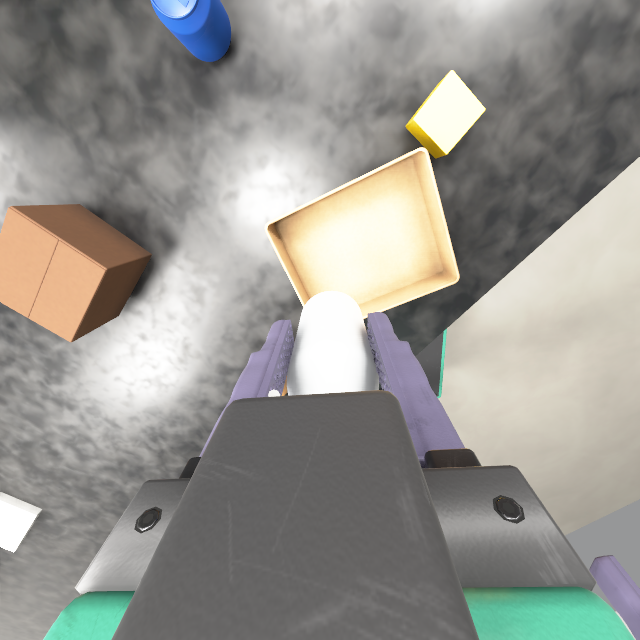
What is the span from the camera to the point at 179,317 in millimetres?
488

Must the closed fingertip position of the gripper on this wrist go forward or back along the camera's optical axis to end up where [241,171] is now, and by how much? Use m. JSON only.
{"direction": "forward", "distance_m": 0.224}

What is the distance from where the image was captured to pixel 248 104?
1.185ft

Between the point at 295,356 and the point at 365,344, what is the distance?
3.8 centimetres

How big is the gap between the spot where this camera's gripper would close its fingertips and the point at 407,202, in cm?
31.2

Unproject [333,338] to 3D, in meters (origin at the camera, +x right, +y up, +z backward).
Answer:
(0.007, -0.009, -0.137)

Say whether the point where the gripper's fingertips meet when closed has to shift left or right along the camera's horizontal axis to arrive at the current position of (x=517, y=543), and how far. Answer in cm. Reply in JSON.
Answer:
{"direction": "right", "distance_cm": 2.6}

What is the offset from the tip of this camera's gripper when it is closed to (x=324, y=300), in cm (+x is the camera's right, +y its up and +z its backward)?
(-0.3, 1.9, -2.2)

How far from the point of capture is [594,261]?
1235 mm

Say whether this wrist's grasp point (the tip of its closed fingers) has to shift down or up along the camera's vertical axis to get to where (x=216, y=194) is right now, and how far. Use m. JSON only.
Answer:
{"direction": "up", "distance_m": 0.189}

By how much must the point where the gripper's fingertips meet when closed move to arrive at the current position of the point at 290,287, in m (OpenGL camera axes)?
(-0.055, 0.059, -0.292)

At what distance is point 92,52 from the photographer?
1.130 feet

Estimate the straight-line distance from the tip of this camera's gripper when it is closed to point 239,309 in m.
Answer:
0.343

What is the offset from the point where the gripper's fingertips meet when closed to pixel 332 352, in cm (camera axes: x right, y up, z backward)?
(0.0, -1.0, 4.0)

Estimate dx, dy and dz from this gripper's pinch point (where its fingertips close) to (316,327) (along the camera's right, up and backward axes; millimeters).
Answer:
(-8, 1, 15)

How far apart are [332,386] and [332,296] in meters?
0.094

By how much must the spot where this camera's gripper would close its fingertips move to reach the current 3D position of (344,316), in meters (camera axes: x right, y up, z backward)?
(0.009, 0.007, 0.003)

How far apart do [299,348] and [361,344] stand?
0.032 metres

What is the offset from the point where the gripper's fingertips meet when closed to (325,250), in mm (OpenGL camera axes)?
(2, 113, -261)

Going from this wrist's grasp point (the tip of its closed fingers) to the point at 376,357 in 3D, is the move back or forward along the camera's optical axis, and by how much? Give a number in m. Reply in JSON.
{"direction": "back", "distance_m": 0.038}
